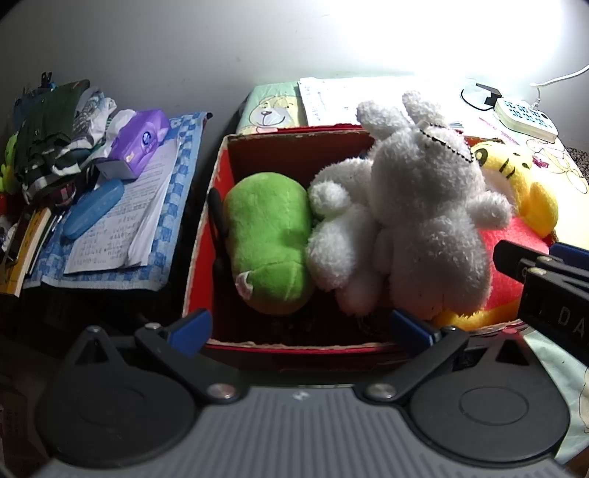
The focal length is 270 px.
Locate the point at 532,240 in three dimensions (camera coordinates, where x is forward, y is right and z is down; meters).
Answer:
(0.158, 0.178, -0.003)

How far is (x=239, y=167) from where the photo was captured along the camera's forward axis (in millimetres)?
255

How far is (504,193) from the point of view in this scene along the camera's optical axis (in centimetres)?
17.6

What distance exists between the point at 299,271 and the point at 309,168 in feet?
0.438

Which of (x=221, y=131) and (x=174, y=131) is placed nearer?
(x=174, y=131)

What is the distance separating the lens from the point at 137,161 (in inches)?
16.72

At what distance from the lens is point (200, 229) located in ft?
0.596

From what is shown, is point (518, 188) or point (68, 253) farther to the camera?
point (68, 253)

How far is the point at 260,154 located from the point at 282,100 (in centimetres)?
32.6

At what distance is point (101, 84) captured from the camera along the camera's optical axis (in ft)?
1.563

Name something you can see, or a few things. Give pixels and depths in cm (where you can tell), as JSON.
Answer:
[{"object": "red cardboard box", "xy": [206, 235], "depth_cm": 19.0}, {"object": "white rabbit", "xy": [427, 205], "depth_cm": 14.2}, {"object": "purple tissue pack", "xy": [141, 141], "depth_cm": 42.6}, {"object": "blue case", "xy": [92, 207], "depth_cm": 38.4}, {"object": "pink-red shirt", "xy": [512, 236]}]

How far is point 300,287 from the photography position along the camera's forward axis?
164 millimetres

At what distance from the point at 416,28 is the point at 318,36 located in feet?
0.713

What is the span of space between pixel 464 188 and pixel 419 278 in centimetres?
5.9

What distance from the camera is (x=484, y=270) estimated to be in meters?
0.134

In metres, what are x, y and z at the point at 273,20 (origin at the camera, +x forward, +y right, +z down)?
(0.420, -0.062, -0.462)

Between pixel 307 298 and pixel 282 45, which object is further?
pixel 282 45

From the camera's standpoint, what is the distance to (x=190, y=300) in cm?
15.6
